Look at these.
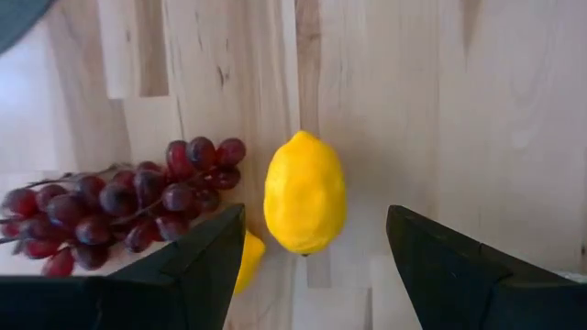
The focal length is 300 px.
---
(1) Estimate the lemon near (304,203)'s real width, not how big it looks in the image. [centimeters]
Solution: 4.3 cm
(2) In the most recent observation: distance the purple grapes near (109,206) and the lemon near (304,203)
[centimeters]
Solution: 11.1 cm
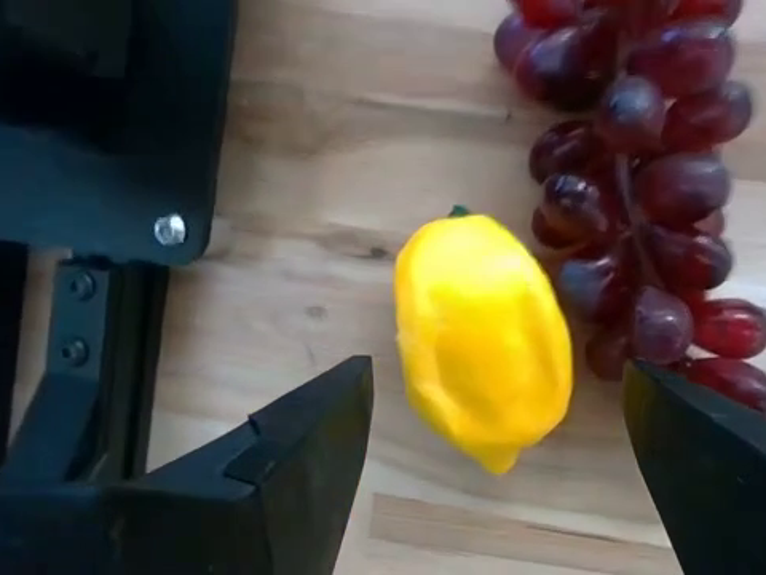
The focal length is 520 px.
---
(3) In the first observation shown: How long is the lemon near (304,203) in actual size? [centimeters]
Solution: 6.6 cm
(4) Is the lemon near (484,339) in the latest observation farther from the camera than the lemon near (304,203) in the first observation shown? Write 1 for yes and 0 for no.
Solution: 0
